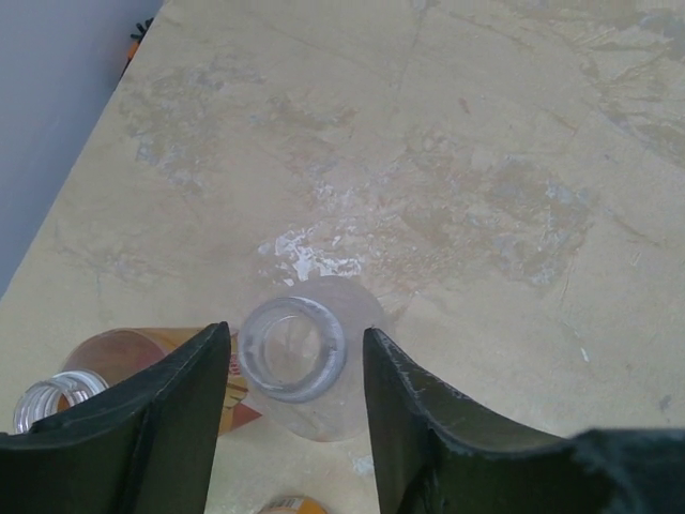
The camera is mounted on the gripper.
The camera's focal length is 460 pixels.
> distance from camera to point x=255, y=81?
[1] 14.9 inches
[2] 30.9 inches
[1]
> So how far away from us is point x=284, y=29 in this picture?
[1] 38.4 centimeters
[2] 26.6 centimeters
[1]
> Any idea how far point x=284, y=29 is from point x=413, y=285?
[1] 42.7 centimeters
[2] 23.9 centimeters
[2]
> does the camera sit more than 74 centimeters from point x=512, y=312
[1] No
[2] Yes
[1]
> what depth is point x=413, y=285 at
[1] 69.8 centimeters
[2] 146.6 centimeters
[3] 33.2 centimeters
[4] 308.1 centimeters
[3]
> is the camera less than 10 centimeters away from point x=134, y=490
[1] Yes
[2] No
[1]
